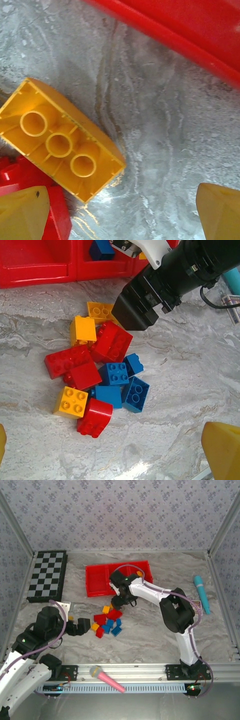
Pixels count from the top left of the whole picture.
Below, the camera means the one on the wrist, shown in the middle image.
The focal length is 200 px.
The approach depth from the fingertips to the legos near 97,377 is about 16.9 cm.
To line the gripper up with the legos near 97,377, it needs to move 0.6 cm left.
